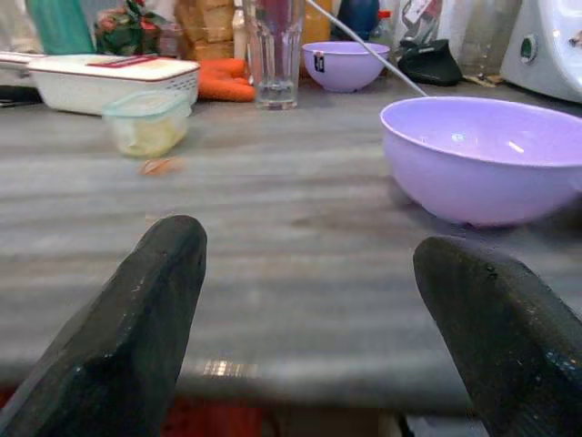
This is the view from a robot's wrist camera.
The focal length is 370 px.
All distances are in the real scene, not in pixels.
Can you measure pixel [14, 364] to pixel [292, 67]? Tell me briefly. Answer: Around 41.9 cm, point to point.
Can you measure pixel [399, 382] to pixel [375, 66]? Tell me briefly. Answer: Around 49.4 cm, point to point.
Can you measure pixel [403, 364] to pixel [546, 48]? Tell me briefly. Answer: Around 50.9 cm, point to point.
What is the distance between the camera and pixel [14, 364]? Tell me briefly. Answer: About 16.0 cm from the camera.
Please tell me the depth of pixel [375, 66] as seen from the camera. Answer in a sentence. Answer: Its depth is about 54.5 cm.
